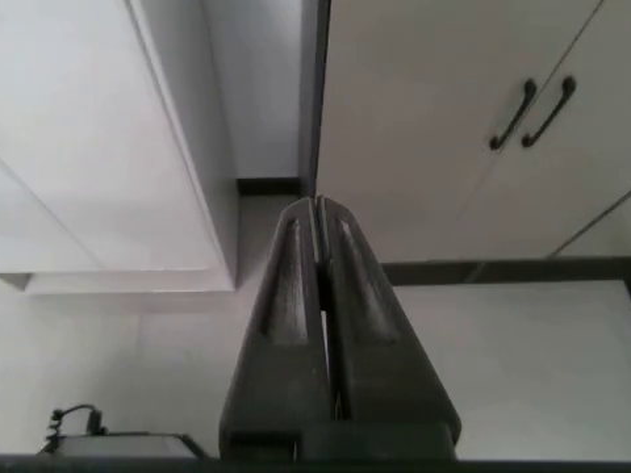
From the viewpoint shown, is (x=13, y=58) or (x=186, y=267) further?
(x=186, y=267)

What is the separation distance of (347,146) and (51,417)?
900mm

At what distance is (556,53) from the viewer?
59.3 centimetres

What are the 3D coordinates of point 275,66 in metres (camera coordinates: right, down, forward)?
(-0.090, -0.376, 0.946)

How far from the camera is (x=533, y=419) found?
1101 millimetres

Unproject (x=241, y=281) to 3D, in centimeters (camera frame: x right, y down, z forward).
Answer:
(-20.0, 12.0, 114.4)

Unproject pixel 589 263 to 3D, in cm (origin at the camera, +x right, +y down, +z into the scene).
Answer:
(74.3, 7.3, 122.6)

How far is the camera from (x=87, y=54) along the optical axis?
0.500m

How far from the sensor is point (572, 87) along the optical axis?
0.646m

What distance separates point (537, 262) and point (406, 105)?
30.76 inches

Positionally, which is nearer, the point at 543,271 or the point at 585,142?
the point at 585,142

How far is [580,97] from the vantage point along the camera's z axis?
0.679 metres

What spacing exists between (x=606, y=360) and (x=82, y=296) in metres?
1.380

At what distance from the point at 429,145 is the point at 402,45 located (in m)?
0.236

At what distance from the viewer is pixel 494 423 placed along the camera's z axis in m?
1.088

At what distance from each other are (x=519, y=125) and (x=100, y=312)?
1.023m

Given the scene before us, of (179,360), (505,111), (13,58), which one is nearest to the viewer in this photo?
(13,58)

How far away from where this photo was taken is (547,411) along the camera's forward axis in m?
1.114

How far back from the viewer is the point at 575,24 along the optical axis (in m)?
0.553

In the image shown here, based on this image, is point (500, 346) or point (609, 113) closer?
point (609, 113)

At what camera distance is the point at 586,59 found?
0.609 metres

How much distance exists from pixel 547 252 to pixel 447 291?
0.281 metres

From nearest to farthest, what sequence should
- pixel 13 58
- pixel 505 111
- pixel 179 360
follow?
pixel 13 58
pixel 505 111
pixel 179 360
